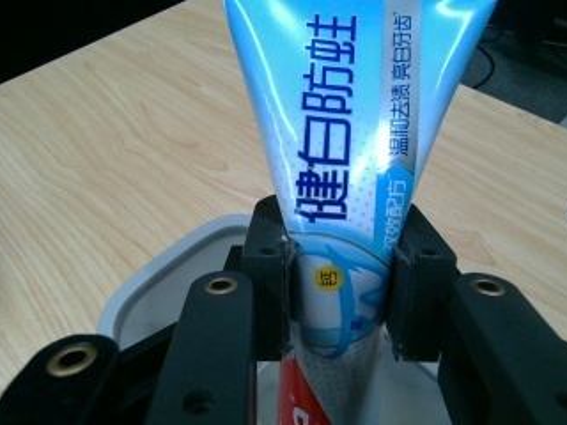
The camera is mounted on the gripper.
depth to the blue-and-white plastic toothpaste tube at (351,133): 3 inches
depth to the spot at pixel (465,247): 11 inches
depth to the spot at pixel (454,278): 3 inches
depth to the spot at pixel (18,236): 12 inches
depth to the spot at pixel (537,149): 13 inches
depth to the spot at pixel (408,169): 3 inches
